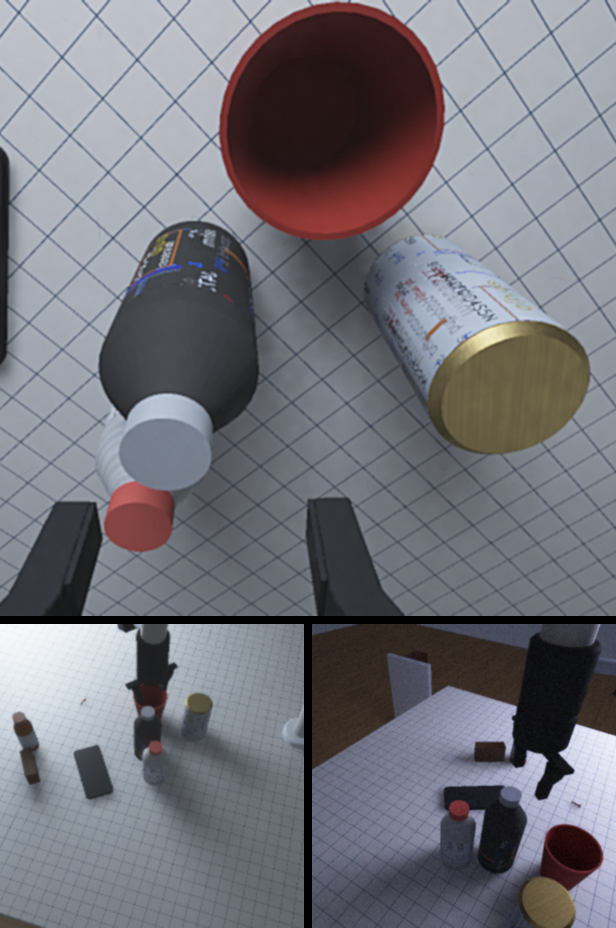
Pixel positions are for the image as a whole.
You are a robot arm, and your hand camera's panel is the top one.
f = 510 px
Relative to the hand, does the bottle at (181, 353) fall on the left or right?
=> Left.
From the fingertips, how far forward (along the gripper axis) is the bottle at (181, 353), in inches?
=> 2.6in.
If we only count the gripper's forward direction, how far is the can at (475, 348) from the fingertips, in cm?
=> 8.0cm.
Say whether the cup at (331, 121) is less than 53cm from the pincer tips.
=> Yes.
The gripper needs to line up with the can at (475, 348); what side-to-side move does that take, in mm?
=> 102mm right.
